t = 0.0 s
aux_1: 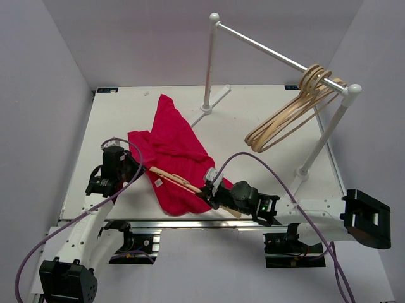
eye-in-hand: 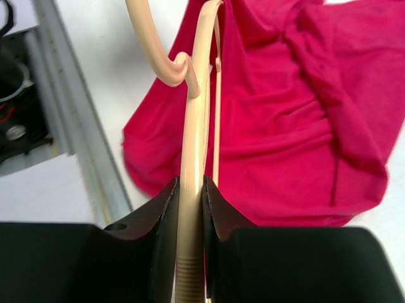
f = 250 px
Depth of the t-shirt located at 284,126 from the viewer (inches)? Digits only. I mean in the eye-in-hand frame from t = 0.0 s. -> 11.7
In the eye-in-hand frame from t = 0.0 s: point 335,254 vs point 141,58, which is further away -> point 141,58
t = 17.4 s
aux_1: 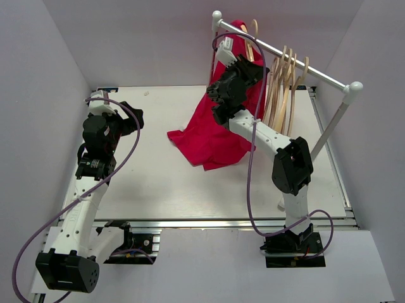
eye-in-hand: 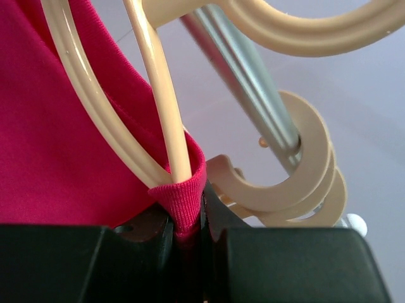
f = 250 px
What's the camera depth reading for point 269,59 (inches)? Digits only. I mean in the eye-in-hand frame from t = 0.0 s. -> 13.8
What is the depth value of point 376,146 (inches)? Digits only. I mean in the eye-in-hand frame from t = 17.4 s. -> 15.2
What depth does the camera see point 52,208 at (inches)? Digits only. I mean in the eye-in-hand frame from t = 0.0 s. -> 10.4
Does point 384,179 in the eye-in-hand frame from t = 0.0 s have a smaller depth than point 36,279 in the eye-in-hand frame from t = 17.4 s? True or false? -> false
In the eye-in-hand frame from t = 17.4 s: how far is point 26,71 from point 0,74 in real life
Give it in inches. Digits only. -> 0.6
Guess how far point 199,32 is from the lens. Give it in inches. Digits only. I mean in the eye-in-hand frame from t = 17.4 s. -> 3.8
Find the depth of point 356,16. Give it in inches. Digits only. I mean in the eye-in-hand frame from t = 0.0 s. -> 15.2
